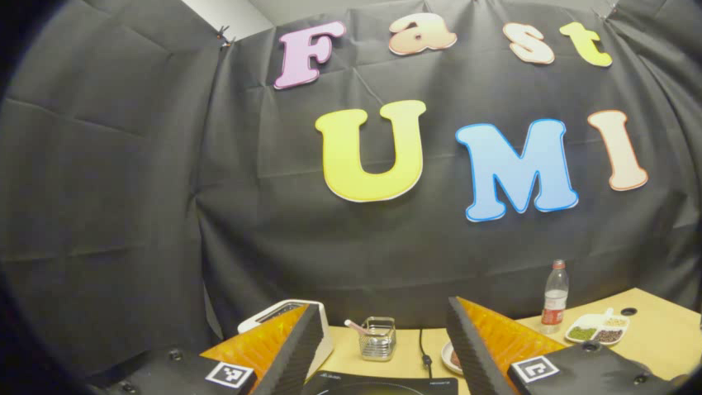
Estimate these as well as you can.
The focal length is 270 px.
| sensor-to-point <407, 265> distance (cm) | 71 |
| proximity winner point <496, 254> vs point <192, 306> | point <496, 254> |
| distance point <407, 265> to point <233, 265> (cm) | 59 |
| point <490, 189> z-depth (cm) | 67 |
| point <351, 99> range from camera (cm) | 82 |
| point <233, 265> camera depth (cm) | 84 |
